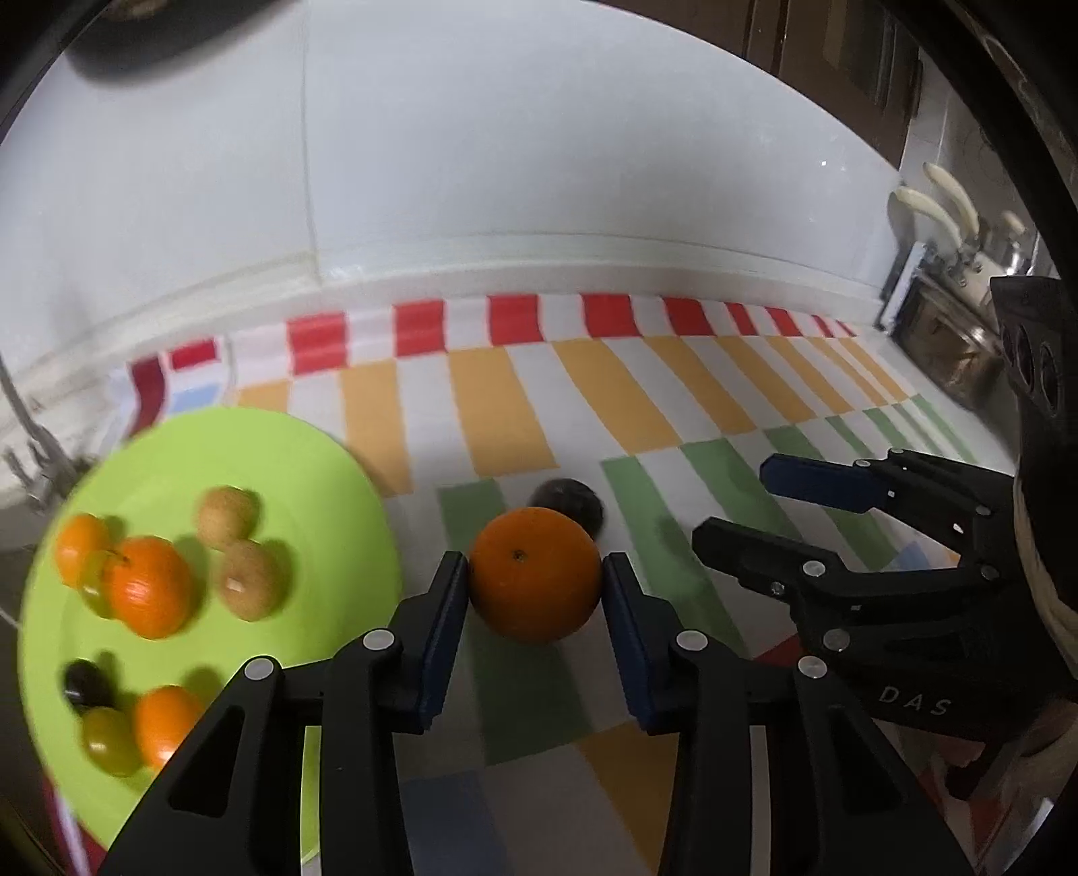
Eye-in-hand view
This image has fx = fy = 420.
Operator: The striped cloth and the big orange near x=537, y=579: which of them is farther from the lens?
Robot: the striped cloth
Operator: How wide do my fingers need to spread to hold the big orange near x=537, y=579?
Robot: about 3.5 centimetres
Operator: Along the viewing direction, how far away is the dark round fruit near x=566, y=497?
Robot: about 15.3 centimetres
